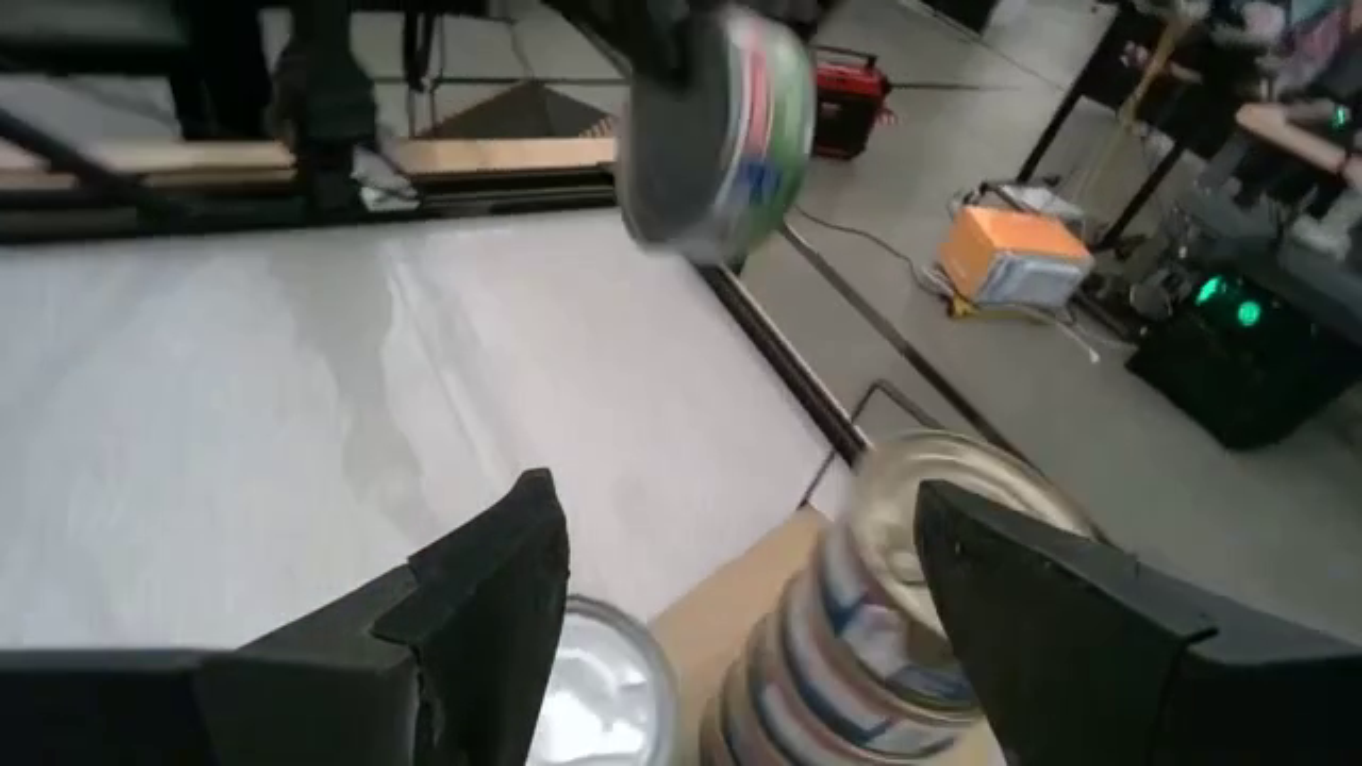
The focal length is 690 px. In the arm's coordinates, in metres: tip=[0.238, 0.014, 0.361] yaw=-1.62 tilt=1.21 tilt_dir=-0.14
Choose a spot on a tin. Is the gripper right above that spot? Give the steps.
Tin: pixel (724, 128)
Where the gripper would land: below the picture
Offset right in the picture ≈ 0.001 m
Offset up in the picture ≈ 0.162 m
Picture right, in the arm's axes = (cos(yaw), sin(yaw)) = (cos(-1.62), sin(-1.62)) = (-0.049, -0.999)
Picture up, in the arm's axes = (-sin(yaw), cos(yaw)) = (0.999, -0.049)
Move = offset right * picture right + offset up * picture up = 0.001 * (-0.049, -0.999) + 0.162 * (0.999, -0.049) = (0.162, -0.009) m
Goal = tip + move = (0.238, 0.014) + (0.162, -0.009) = (0.400, 0.005) m
Distance to move = sqrt(0.162^2 + (-0.009)^2) = 0.162 m
Lined up (within 0.02 m)? 0.162 >= 0.02, so no
